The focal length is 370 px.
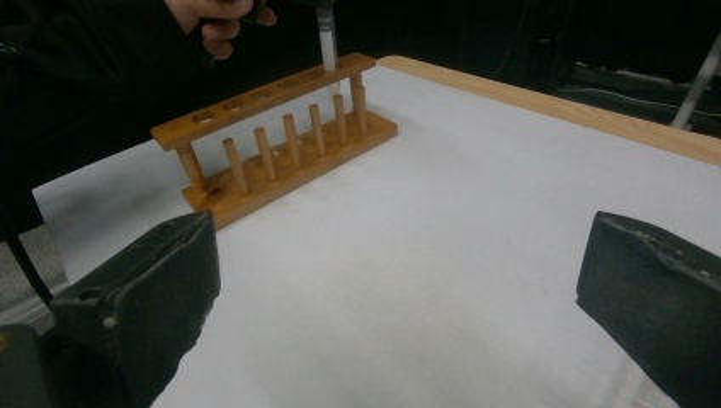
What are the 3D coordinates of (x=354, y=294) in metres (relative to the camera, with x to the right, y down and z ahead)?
(-0.004, 0.068, 0.275)

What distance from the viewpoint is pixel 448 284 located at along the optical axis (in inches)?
10.85

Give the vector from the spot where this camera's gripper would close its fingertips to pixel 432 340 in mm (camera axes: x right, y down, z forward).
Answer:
(39, 84, 130)

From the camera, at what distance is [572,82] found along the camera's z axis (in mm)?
1857

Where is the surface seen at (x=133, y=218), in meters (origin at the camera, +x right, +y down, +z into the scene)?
(-0.225, 0.015, 0.365)

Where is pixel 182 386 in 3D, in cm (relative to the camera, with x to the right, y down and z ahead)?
(-11.1, 11.5, 23.1)

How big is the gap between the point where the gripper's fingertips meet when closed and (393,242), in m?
0.20

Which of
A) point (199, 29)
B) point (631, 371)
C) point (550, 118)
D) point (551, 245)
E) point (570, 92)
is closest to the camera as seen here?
point (631, 371)

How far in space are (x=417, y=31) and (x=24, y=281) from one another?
5.503 feet

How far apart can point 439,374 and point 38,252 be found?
1.47 metres

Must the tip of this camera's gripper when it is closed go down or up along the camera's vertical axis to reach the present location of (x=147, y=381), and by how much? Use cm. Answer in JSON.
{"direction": "down", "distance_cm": 2.4}

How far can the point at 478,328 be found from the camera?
0.25 meters

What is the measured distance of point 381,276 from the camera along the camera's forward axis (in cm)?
28.6

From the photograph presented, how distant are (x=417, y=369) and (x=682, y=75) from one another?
219.7 cm

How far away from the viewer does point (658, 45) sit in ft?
5.63

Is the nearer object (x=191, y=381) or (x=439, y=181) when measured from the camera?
(x=191, y=381)

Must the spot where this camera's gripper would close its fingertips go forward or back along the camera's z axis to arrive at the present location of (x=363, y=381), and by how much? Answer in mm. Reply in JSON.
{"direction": "forward", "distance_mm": 113}

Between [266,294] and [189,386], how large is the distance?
77mm

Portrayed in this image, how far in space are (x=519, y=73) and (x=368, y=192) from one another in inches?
57.00

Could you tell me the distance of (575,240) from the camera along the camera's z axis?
297mm

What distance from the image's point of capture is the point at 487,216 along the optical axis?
32.6cm

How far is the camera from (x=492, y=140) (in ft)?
1.38

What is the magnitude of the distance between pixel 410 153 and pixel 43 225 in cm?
127.2

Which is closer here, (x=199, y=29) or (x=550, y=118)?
(x=199, y=29)

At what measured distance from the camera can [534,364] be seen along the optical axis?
0.23 m

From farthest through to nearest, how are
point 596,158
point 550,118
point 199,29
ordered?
point 550,118
point 596,158
point 199,29
